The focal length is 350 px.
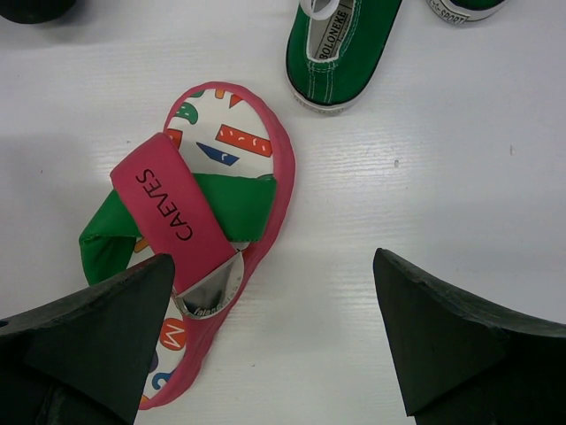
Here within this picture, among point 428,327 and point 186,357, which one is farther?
point 186,357

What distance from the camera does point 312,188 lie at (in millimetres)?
281

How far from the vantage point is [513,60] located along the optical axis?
0.272 metres

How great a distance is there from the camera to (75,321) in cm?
8.1

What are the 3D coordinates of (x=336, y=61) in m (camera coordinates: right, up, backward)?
(0.030, 0.089, -0.201)

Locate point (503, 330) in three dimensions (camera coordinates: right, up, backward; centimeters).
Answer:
(4.1, -2.2, -6.5)

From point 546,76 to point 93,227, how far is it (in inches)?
13.58

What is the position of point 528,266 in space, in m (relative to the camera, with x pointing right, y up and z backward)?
(0.197, -0.042, -0.279)

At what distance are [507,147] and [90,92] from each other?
1.111ft

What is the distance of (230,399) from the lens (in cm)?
29.1

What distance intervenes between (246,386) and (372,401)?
106 millimetres

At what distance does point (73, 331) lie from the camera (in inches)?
3.14

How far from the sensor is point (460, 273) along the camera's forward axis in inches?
11.05

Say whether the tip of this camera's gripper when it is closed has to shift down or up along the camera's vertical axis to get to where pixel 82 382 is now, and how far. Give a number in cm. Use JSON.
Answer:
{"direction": "down", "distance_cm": 2.1}

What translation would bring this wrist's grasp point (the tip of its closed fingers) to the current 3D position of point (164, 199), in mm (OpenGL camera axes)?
(-63, 28, -48)

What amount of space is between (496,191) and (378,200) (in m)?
0.095

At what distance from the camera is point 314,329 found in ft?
0.939

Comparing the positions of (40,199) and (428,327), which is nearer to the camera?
(428,327)

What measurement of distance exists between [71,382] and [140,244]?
18.1cm

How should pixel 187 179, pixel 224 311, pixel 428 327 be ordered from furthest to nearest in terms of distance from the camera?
pixel 224 311, pixel 187 179, pixel 428 327

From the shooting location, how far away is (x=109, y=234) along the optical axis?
202 mm

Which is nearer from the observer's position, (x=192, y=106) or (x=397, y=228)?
(x=192, y=106)

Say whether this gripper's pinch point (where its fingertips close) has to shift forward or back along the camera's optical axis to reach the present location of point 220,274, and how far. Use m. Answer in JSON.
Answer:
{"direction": "forward", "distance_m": 0.071}

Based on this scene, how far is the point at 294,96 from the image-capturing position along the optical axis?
27.1cm

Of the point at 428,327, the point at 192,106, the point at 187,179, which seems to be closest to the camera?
the point at 428,327

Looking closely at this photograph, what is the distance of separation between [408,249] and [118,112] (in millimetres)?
260

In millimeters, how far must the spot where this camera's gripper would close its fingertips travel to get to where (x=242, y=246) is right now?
94
